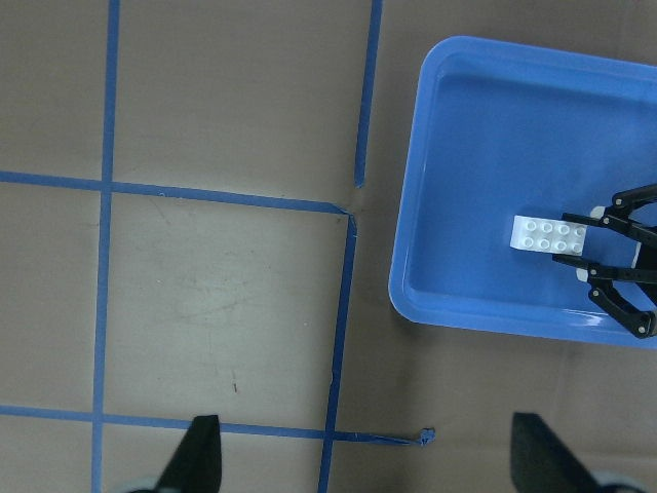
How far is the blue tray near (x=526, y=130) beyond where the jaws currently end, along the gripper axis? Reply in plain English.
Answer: Looking down the gripper's axis, the fingertips are behind the blue tray near (x=526, y=130) by 12.8 inches.
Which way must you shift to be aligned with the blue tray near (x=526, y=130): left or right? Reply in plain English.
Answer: Compared with the jaws, the blue tray near (x=526, y=130) is off to the right.
